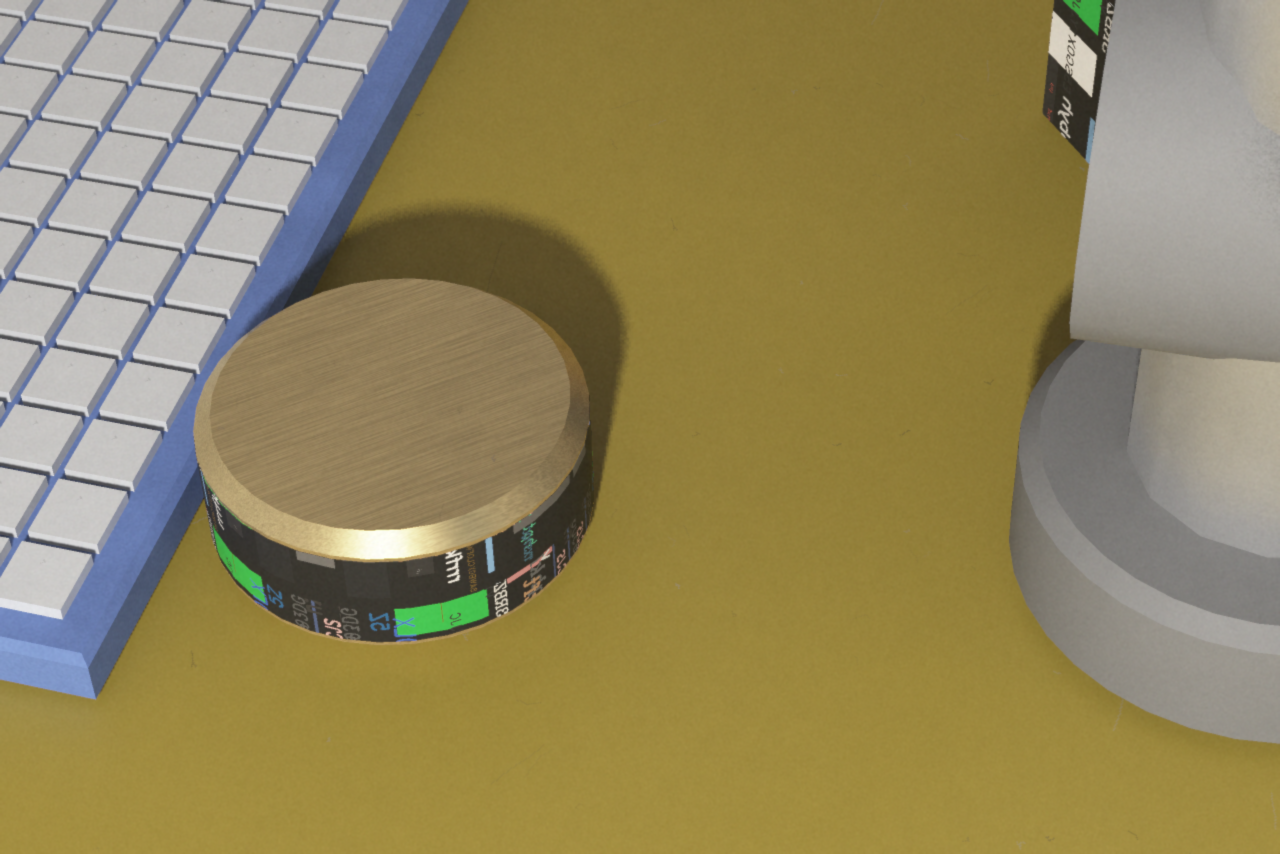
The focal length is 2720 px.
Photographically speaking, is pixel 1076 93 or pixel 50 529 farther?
pixel 1076 93

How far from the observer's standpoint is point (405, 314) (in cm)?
60.0

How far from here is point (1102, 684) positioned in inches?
22.08

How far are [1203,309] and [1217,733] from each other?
103mm

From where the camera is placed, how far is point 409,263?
665 millimetres

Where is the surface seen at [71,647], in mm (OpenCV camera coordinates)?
(-117, 45, 561)

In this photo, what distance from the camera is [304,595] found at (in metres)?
0.567

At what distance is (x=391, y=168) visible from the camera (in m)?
0.691

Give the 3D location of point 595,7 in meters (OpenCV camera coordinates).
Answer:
(-0.012, -0.114, 0.737)

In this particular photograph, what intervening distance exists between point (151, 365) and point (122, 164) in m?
0.070

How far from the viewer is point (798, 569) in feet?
1.939

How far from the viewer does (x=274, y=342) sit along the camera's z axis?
0.594 m

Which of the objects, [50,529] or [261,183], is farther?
[261,183]

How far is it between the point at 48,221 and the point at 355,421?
12.2cm

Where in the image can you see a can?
(396, 460)

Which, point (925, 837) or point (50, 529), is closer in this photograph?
point (925, 837)

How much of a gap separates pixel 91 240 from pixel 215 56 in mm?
74

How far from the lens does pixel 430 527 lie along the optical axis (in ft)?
1.820
